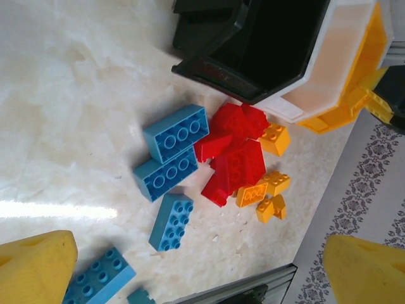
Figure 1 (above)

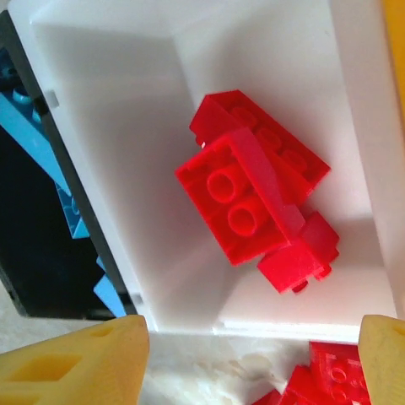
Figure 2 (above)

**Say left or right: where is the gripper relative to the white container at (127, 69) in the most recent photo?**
right

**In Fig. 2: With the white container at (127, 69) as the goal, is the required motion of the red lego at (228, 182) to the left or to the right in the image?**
left

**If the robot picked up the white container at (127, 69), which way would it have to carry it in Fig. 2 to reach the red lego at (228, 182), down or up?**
down

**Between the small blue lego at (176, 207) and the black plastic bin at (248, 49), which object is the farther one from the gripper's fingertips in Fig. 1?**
black plastic bin

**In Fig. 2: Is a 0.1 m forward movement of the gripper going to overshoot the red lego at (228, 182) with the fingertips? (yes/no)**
yes

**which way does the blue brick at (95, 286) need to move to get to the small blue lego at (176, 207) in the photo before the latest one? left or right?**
right

